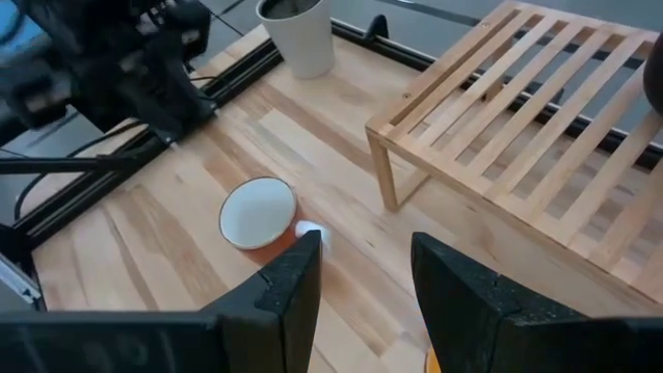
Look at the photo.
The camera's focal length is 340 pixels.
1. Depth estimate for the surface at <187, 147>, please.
0.670 m.
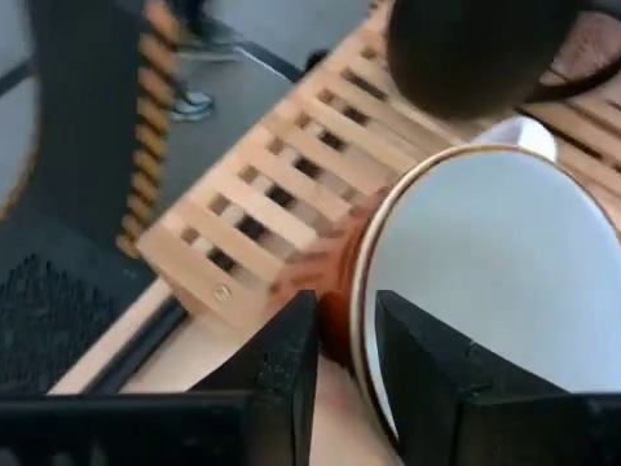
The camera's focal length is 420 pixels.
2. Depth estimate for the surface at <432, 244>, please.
0.120 m.
